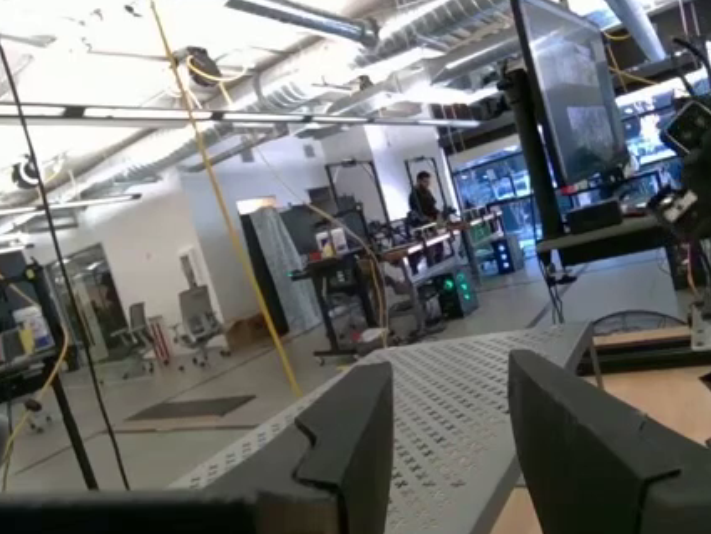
For the log: distance between point column 362, row 173 and point column 447, row 369? In metres, please.
5.3 m
What is the true 3D distance from point column 243, row 422 to point column 695, row 7? In metres, please.
5.3 m
Need the camera-distance difference: point column 161, row 278 minus point column 243, row 422. In metres, please.
2.2 m
Report the depth value at point column 695, row 7. In metres, please.
4.8 m
